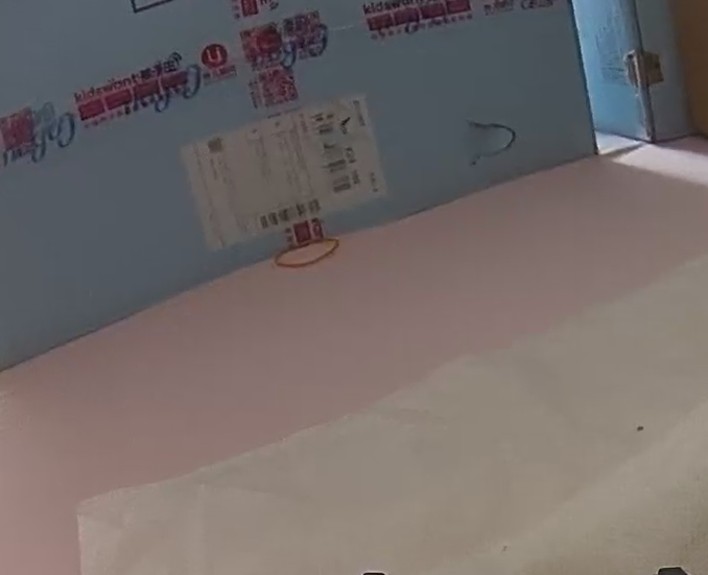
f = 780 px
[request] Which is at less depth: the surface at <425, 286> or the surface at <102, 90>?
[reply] The surface at <425, 286>.
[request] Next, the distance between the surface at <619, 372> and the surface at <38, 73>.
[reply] 409 mm.
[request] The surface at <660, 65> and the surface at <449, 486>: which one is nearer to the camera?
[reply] The surface at <449, 486>.
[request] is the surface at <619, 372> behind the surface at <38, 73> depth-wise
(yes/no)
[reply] No.
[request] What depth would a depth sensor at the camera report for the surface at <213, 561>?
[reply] 205 mm.
